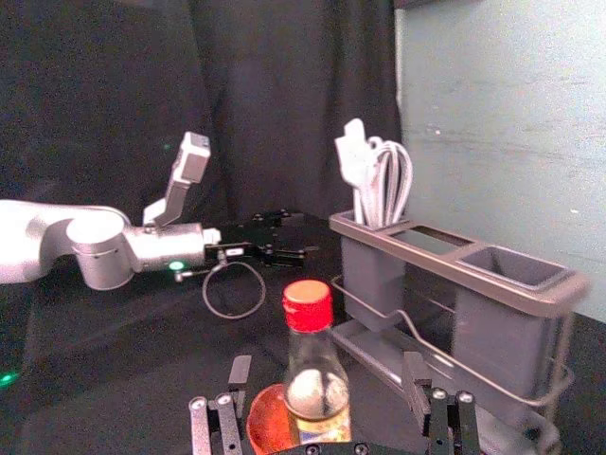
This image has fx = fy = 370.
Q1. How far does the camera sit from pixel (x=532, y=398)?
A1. Estimated at 27.3 cm.

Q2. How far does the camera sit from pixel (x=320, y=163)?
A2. Estimated at 100.5 cm.

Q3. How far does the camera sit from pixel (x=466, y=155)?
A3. Estimated at 87.6 cm.

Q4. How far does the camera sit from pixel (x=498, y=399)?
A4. Estimated at 28.8 cm.

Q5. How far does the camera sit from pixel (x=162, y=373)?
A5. Estimated at 42.9 cm.

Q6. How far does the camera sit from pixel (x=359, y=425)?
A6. Estimated at 34.7 cm.

